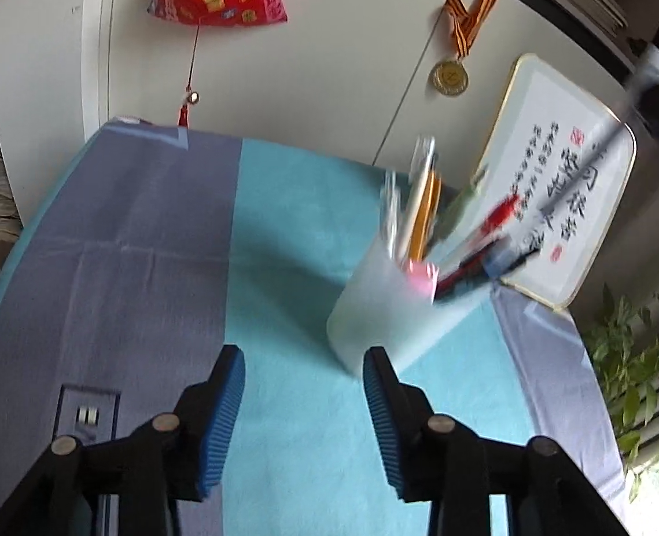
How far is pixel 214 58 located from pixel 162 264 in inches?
16.24

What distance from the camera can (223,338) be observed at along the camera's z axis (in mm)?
220

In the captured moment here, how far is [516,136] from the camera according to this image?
1.003 feet

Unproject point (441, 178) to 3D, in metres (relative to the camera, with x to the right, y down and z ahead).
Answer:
(0.234, -0.184, 0.696)

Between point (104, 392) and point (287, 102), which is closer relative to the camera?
point (104, 392)

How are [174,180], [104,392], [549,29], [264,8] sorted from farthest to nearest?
[549,29] → [264,8] → [174,180] → [104,392]

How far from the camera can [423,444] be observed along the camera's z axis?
0.073 metres

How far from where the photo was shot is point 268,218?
1.009ft

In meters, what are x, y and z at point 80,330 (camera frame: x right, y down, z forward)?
(-0.158, 0.040, 0.183)

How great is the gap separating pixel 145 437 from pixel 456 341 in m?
0.265

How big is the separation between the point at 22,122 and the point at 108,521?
676 mm

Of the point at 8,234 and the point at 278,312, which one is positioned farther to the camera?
the point at 8,234

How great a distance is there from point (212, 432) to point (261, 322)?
16.2cm

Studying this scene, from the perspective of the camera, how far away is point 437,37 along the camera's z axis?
47.3 centimetres

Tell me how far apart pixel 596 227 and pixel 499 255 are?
0.268 meters

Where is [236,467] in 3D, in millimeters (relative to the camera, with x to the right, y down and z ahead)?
(-50, 111, 170)

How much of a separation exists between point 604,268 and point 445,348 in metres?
0.706

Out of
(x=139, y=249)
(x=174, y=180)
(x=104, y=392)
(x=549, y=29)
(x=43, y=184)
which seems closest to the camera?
(x=104, y=392)

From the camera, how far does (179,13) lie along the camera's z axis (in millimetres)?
343

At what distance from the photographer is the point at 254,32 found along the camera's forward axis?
17.82 inches

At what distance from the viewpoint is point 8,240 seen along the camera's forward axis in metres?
0.690

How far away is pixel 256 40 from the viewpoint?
1.518 feet

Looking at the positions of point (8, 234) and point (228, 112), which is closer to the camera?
point (228, 112)
